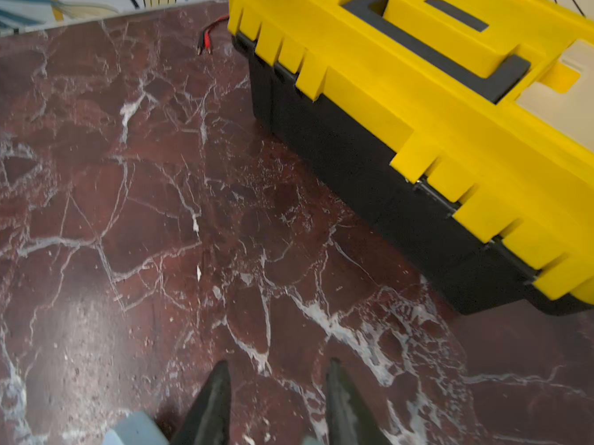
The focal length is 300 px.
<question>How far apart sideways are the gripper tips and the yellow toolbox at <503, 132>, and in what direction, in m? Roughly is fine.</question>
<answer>0.13 metres right</answer>
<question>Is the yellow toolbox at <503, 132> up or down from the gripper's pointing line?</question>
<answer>up</answer>
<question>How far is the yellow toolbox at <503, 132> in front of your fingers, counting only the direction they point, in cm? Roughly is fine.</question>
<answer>10 centimetres</answer>
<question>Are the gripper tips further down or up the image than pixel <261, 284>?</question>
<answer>down</answer>
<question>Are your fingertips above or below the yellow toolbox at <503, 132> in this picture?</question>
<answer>below</answer>
